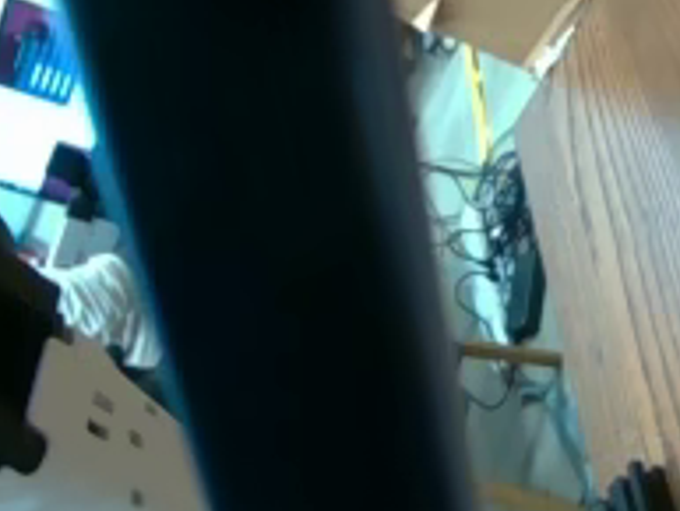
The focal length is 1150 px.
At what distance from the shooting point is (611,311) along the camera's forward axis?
69.8 centimetres

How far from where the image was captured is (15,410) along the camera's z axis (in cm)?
33.2

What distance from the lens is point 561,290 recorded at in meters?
0.77

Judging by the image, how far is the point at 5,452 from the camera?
32.1cm

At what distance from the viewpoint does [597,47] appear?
0.82 m

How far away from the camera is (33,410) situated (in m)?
0.34

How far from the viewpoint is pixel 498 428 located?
2.72 meters

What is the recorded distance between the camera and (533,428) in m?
2.56

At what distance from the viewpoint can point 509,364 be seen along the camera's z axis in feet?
8.98
